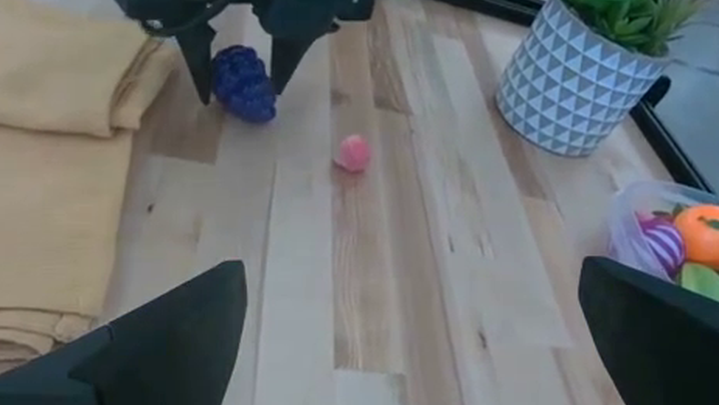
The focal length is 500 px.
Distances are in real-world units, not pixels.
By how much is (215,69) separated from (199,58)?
25 mm

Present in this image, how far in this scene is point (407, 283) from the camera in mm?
348

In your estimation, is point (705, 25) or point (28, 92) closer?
point (28, 92)

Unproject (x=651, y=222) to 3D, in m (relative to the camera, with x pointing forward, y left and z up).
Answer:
(0.393, -0.230, -0.016)

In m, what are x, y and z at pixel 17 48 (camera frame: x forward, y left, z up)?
(0.356, 0.241, 0.109)

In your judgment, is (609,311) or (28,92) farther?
(28,92)

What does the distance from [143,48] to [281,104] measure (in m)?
0.116

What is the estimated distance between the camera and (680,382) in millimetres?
77

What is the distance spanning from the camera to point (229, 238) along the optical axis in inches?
12.89

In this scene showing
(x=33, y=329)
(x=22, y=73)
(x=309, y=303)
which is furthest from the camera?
(x=22, y=73)

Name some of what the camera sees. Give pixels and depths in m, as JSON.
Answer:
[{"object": "grapes", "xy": [244, 83], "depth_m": 0.384}]

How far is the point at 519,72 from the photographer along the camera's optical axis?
0.508 m

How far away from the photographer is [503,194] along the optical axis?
44.9 cm

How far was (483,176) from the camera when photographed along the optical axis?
17.99 inches

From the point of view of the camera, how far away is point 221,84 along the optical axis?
381 mm

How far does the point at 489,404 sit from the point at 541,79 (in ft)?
1.030

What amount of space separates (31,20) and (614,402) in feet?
1.640

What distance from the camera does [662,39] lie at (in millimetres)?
452
